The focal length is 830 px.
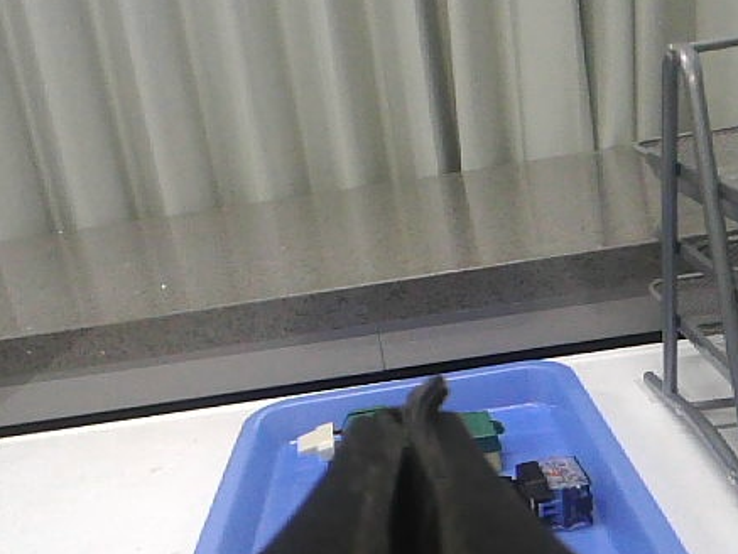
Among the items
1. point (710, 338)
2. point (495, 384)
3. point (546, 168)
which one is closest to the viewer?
point (710, 338)

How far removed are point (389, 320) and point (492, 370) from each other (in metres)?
0.125

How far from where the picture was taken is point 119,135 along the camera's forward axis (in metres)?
1.300

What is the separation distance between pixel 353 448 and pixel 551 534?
3.1 centimetres

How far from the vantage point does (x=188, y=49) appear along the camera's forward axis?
1.245 meters

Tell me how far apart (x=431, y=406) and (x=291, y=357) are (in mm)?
662

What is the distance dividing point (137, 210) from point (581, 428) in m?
0.953

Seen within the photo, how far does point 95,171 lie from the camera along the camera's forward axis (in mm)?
1301

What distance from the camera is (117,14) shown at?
1227mm

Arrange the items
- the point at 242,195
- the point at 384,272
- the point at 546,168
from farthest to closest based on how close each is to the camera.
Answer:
the point at 242,195, the point at 546,168, the point at 384,272

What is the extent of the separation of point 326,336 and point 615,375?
0.259m

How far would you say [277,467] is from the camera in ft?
2.066

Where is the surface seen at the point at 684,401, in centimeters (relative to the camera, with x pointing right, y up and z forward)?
(22.5, -8.8, 58.4)

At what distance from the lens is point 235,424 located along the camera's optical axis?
725 mm

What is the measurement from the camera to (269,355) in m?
0.773

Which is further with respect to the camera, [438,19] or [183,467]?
[438,19]

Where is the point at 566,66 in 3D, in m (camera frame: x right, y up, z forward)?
(0.291, 0.309, 1.211)

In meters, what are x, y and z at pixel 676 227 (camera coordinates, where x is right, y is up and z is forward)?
(0.207, 0.034, 0.553)

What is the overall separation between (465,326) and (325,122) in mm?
597

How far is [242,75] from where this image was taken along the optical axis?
122.4 cm

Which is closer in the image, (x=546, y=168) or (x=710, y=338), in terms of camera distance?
(x=710, y=338)

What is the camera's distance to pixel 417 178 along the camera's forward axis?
4.207 feet

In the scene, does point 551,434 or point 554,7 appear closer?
point 551,434
